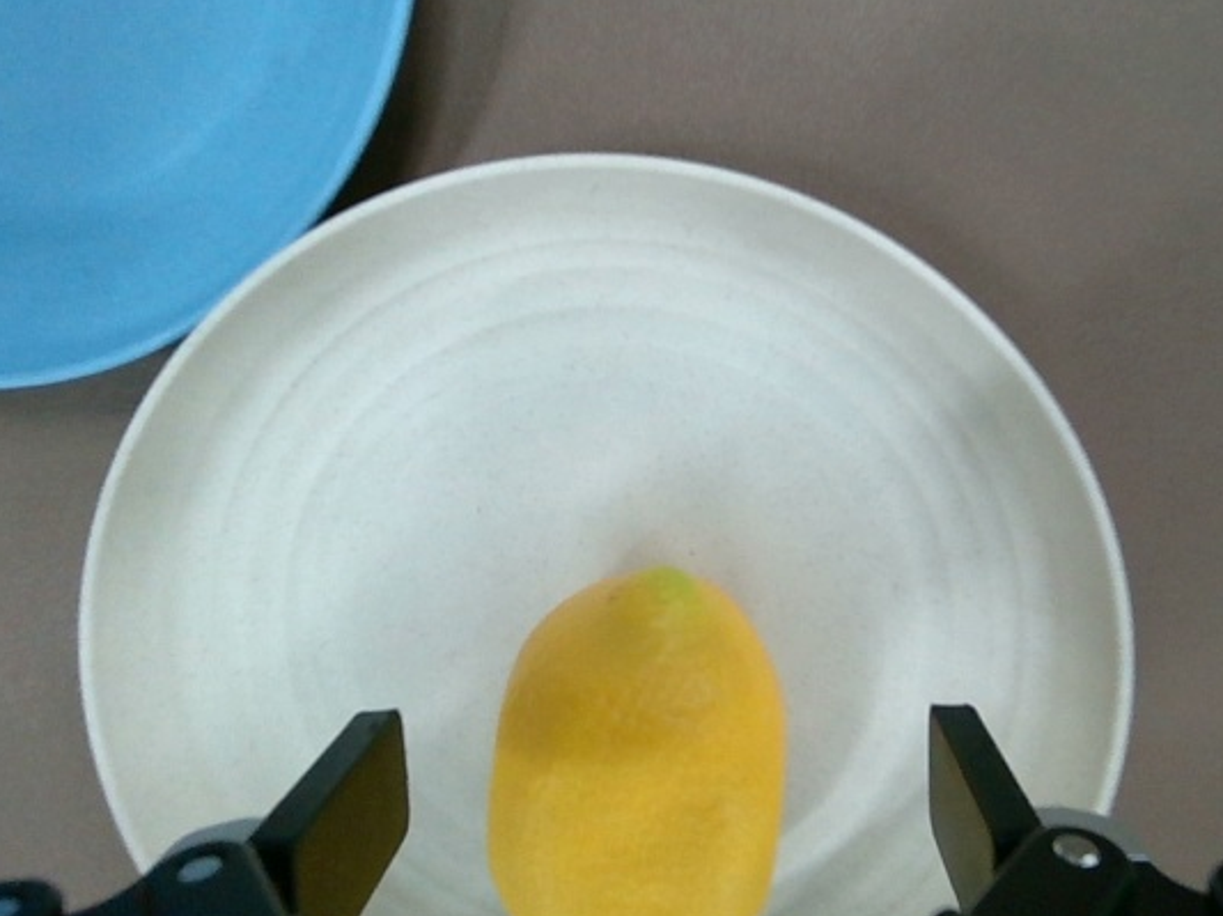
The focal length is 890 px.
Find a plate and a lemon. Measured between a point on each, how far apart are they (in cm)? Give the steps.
Plate: at (604, 350), depth ≈ 20.2 cm
Lemon: at (641, 763), depth ≈ 16.8 cm
Offset in the image plane ≈ 8.1 cm
Depth offset = 20.2 - 16.8 = 3.4 cm
Distance = √(offset in the image plane² + depth offset²) = √(8.1² + 3.4²) = 8.8 cm
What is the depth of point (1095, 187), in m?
0.203
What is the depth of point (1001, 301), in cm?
20.6
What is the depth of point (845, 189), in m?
0.204
